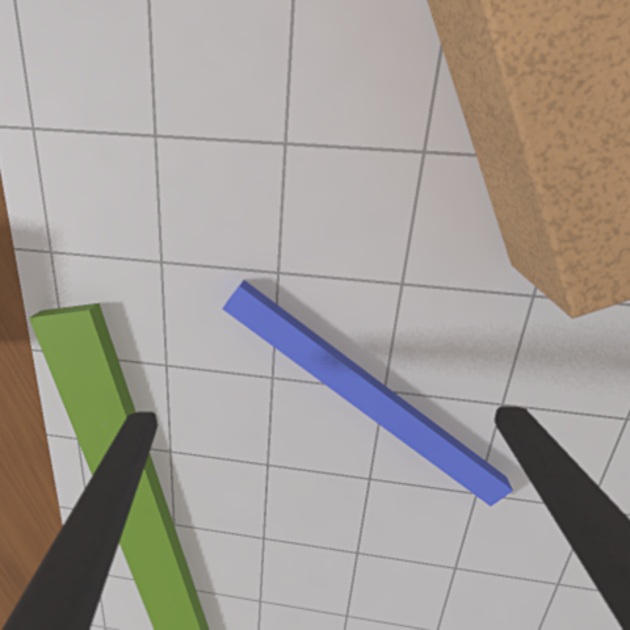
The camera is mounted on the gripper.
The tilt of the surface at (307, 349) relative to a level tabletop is 0°.
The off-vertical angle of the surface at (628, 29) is 90°.
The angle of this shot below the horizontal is 67°.
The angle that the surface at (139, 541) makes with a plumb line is 90°.
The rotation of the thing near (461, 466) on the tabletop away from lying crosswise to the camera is 39°.
